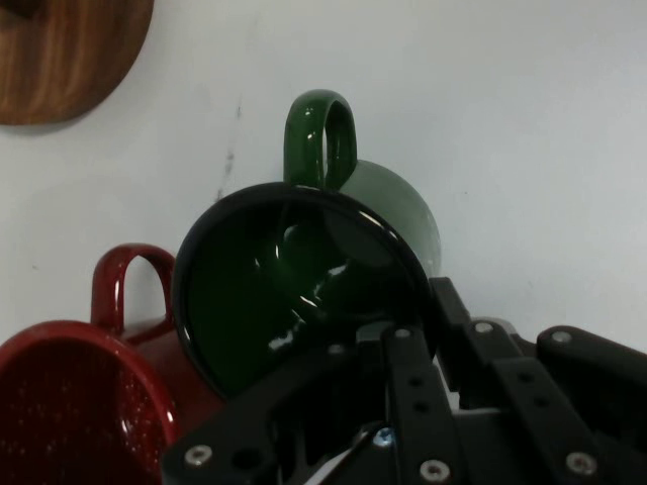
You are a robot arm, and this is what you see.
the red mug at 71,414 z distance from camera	11.1 inches
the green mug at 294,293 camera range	9.0 inches
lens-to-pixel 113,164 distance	12.5 inches
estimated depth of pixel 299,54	11.2 inches
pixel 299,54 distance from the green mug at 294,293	4.8 inches
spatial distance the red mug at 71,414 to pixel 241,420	7.8 inches
